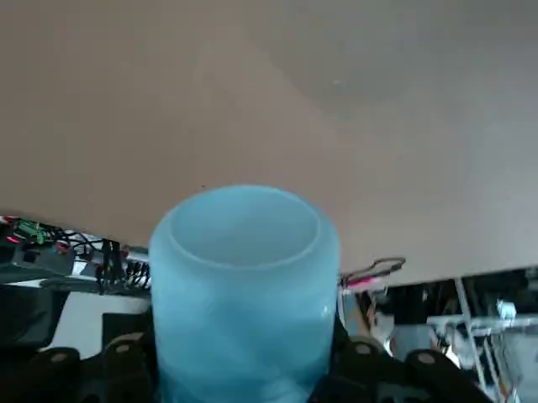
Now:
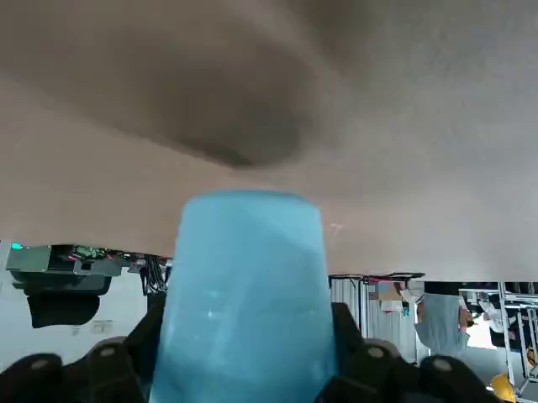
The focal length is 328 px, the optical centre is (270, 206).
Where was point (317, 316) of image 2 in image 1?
moved
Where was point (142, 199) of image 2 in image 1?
out of view
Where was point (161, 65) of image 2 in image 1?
out of view
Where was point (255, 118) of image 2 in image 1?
out of view
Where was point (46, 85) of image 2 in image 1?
out of view
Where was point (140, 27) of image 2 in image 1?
out of view
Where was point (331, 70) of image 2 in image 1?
out of view
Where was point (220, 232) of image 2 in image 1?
out of view
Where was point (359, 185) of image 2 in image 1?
out of view
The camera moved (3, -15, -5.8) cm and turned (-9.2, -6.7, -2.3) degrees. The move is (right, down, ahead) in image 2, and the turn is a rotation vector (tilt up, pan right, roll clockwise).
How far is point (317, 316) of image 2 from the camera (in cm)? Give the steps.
Match in image 1: it moved, so can't triangulate
Depth ≈ 10.8 cm
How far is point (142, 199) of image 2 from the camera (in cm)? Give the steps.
Match in image 1: out of view, so can't triangulate
Depth ≈ 23.2 cm
